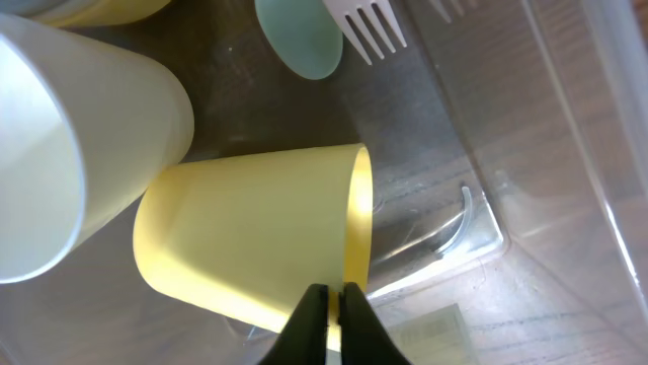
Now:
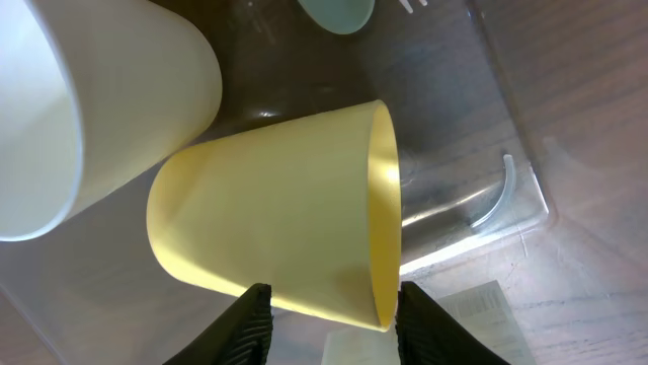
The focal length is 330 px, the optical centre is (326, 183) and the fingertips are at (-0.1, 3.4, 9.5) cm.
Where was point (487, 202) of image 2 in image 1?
[449, 229]
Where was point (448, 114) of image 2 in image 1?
[411, 148]
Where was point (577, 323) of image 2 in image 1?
[535, 342]
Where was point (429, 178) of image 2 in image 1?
[396, 208]
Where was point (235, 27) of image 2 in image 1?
[215, 69]
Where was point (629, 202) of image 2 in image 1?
[570, 230]
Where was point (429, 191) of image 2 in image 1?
[396, 219]
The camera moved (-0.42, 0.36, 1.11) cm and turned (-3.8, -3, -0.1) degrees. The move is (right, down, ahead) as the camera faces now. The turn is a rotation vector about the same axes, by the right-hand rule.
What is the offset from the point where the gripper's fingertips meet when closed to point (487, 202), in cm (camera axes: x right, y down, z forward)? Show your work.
Same point in image 1: (449, 229)
Lens distortion: small
With the camera's turn undone = (449, 229) rotated by (3.8, 3, 0.1) degrees = (468, 208)
Disparity in x = 468 − 487 = -19 px
Pixels from centre = 468 − 326 = 142 px
Depth = (focal length × move right − pixels from centre × move ahead) ÷ disparity = (330 × (-0.42) − 142 × 1.11) ÷ (-19) = (-138.6 − 157.62) ÷ (-19) = -296.22 ÷ (-19) = 15.6 cm
Right of the camera = (x − centre x) × depth ÷ focal length = (487 − 326) × 15.6 ÷ 330 = 7.6 cm
Down from the camera = (y − centre y) × depth ÷ focal length = (202 − 183) × 15.6 ÷ 330 = 0.9 cm
From the fingertips = (right, down, depth) − fingertips = (7.6, 0.9, 15.6) − (-0.1, 3.4, 9.5) = (7.7, -2.5, 6.1) cm
If I closed now, would that point be between the fingertips? no
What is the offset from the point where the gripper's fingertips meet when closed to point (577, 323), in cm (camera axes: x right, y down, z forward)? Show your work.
Same point in image 1: (535, 342)
Lens distortion: small
With the camera's turn undone = (535, 342) rotated by (3.8, 3, 0.1) degrees = (553, 321)
Disparity in x = 553 − 577 = -24 px
Pixels from centre = 553 − 326 = 227 px
Depth = (focal length × move right − pixels from centre × move ahead) ÷ disparity = (330 × (-0.42) − 227 × 1.11) ÷ (-24) = (-138.6 − 251.97) ÷ (-24) = -390.57 ÷ (-24) = 16.3 cm
Right of the camera ≈ 12.6 cm
Down from the camera ≈ 7.0 cm
From the fingertips = (right, down, depth) − fingertips = (12.6, 7.0, 16.3) − (-0.1, 3.4, 9.5) = (12.7, 3.6, 6.8) cm
If I closed now, would that point be between the fingertips? no
